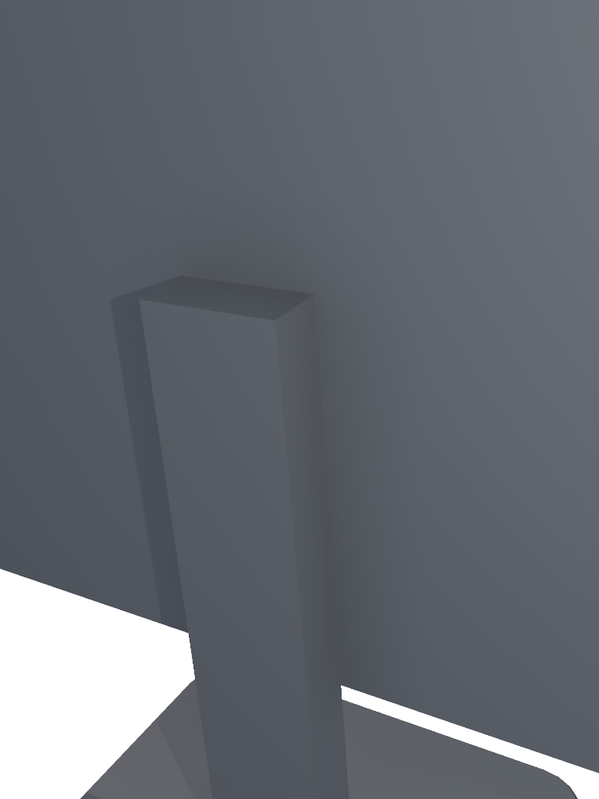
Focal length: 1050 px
How far does the surface at <210, 591> lie from the point of view of this shot? Answer: 0.407 m
In terms of depth, which comes first from the camera: the surface at <451, 411> or the surface at <504, 787>? Answer: the surface at <451, 411>
How far off is the surface at <551, 707> from whoever took this picture? Answer: 0.378 m
what is distance between the surface at <322, 435> and the surface at <249, 619> Answer: 0.080 m
Estimate the true distance between the surface at <451, 411> and the surface at <558, 510>. Answer: 0.047 m
